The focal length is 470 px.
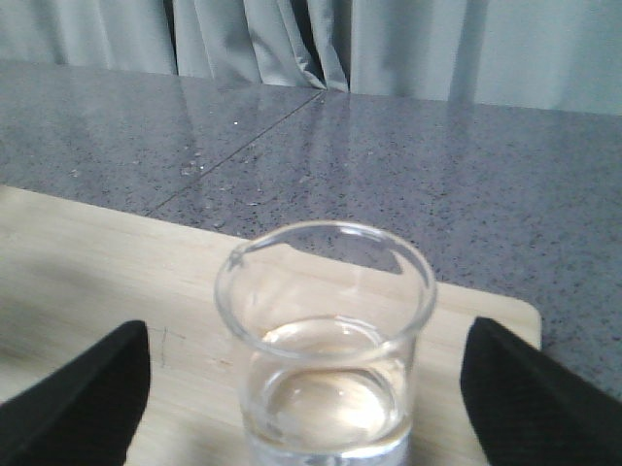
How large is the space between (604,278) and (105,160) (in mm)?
334

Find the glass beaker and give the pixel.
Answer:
(325, 340)

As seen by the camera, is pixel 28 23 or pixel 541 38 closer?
pixel 541 38

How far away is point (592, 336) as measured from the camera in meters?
0.194

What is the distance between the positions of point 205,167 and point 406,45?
0.264 metres

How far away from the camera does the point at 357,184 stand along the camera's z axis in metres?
0.321

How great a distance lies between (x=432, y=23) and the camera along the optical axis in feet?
1.561

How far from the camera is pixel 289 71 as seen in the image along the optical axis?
0.539 metres

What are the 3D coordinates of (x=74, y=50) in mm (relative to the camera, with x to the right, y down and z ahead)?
(-326, -233, 651)

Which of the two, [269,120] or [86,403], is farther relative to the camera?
[269,120]

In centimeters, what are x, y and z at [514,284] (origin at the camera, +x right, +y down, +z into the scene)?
(9.4, 2.9, 22.4)

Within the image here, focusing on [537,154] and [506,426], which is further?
[537,154]

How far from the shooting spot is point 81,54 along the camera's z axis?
2.130ft

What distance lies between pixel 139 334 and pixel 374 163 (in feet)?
0.883

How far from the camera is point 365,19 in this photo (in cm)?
47.3

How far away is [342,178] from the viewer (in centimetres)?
33.2

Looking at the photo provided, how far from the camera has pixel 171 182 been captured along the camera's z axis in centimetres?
32.9

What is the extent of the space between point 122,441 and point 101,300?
10.4 centimetres
